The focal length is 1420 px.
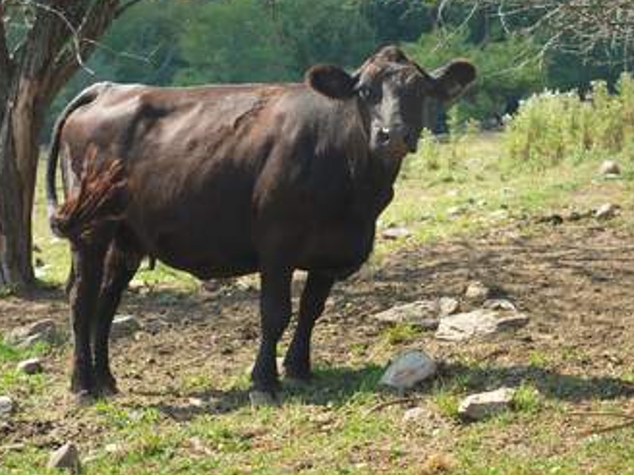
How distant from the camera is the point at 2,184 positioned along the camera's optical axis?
13174 millimetres

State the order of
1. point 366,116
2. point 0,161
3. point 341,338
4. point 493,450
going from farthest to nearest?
point 0,161, point 341,338, point 366,116, point 493,450

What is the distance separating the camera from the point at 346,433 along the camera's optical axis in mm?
7411

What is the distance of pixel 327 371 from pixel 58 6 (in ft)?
18.6

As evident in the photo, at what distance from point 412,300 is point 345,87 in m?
2.84

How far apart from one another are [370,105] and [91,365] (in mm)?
2423

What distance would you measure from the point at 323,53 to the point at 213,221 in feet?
137

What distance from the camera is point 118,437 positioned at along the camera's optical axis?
800 cm

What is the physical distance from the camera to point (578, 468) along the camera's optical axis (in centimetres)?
639

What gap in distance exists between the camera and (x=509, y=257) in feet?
40.2

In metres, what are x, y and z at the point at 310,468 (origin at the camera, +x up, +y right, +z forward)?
(-1.13, -0.03, 6.97)

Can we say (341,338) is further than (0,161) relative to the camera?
No

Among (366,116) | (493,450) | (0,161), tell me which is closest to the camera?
(493,450)

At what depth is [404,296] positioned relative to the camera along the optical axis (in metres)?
10.9

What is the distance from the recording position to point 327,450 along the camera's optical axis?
7.17m

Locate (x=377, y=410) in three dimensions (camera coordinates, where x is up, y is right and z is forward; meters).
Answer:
(-0.94, 0.33, 7.76)

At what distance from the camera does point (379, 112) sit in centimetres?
794

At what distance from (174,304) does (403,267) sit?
6.68 feet

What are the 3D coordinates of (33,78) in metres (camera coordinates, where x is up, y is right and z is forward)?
(1.44, -2.55, 12.97)

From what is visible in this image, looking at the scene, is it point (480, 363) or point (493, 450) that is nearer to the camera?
point (493, 450)

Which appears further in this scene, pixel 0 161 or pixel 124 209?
pixel 0 161

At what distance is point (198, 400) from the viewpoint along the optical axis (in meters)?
8.57

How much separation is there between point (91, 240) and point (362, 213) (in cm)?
180
